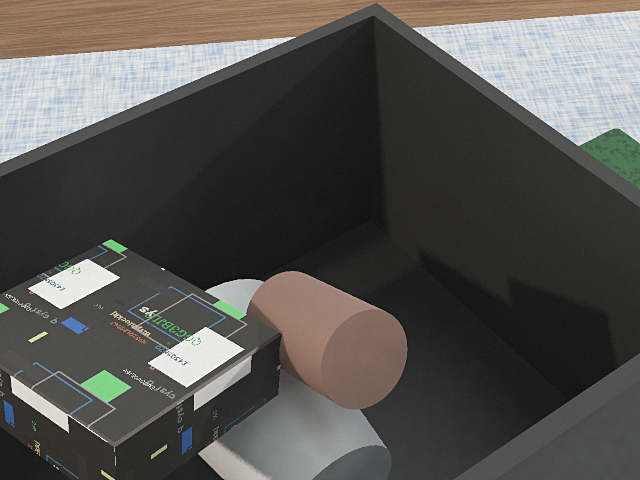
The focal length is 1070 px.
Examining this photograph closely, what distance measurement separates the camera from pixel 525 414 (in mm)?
439

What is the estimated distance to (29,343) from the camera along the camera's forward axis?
33.5 centimetres

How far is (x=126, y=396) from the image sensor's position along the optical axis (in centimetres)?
31.7

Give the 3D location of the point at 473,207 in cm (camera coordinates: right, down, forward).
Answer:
(6.3, -1.3, 44.0)

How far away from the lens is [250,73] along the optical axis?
0.42m

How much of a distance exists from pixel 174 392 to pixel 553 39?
1.299 ft

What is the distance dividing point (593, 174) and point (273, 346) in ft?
0.41

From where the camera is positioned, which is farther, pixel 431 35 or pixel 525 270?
pixel 431 35

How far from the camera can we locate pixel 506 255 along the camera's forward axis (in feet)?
1.43

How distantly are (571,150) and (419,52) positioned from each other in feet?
0.26

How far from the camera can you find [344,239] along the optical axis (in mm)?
513

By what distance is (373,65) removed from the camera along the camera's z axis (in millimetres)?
457

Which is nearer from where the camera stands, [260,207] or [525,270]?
[525,270]

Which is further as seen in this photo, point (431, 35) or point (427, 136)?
point (431, 35)

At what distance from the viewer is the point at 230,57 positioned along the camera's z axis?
2.053 ft

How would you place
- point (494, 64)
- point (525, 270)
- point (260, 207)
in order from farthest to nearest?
1. point (494, 64)
2. point (260, 207)
3. point (525, 270)

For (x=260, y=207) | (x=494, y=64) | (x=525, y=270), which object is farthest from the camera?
(x=494, y=64)

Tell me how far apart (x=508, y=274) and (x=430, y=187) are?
52 millimetres

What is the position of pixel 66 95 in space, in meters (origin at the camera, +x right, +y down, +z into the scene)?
(-0.143, -0.082, 0.603)

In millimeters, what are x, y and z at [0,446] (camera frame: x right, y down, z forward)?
(-130, 84, 434)

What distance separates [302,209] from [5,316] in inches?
6.80

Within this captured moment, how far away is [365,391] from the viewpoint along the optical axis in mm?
342

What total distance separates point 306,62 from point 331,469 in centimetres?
16.6
